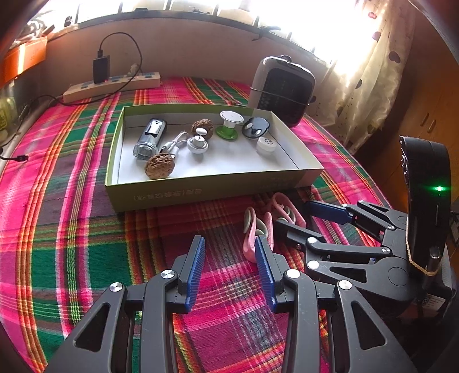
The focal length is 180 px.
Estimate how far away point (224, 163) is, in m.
0.208
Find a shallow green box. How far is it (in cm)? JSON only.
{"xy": [231, 180], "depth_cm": 15.5}
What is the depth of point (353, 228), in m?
0.200
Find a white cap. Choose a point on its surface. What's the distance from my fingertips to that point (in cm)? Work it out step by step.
Where the fingertips would meet: pixel (229, 241), depth ~ 13.1 cm
White cap: pixel (265, 144), depth ~ 22.9 cm
Forward = object depth - fingertip depth = 22.9 - 13.1 = 9.8 cm
Right of the fingertips ~ 4.9 cm
Down from the fingertips ~ -10.3 cm
Straight-line distance = sqrt(forward**2 + right**2 + down**2) = sqrt(9.8**2 + 4.9**2 + (-10.3)**2) = 15.0 cm
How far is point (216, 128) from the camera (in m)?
0.247
